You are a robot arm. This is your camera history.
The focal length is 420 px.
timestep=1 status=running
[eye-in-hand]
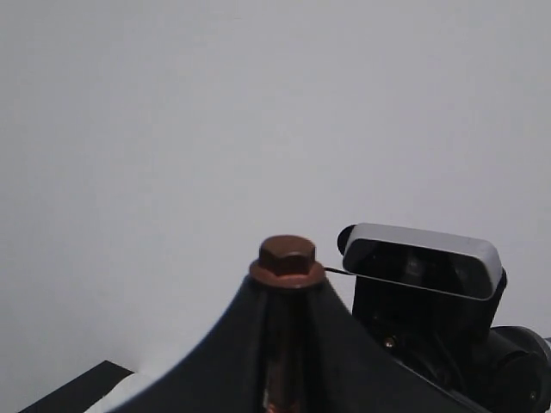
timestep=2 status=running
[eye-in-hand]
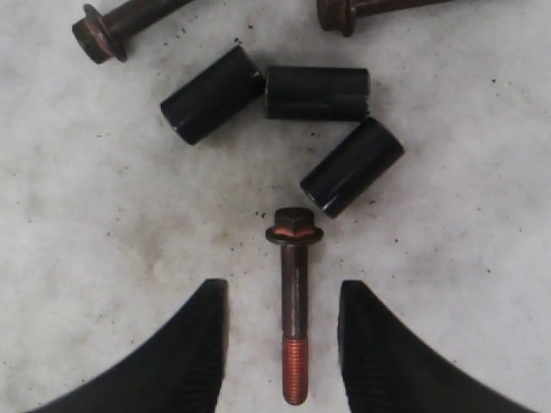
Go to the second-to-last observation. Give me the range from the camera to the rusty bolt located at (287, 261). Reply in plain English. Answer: It's about 108 mm away.
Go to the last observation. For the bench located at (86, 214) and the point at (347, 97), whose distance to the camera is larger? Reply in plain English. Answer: Looks like the bench located at (86, 214).
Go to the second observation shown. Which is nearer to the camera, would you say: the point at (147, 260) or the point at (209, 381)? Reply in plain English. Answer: The point at (209, 381), it seems.
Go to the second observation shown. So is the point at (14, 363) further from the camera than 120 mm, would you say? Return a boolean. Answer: true
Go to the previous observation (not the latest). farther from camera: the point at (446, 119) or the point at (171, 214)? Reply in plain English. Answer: The farther one is the point at (171, 214).
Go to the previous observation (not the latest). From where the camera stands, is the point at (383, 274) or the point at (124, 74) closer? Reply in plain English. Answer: The point at (383, 274) sits closer.
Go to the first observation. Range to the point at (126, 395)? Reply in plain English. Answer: 788 mm from the camera.
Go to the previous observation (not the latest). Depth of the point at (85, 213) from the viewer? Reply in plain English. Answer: 789 mm.
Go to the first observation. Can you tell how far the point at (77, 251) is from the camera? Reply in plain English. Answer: Estimated at 814 mm.
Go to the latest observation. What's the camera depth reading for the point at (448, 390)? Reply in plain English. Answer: Roughly 67 mm from the viewpoint.
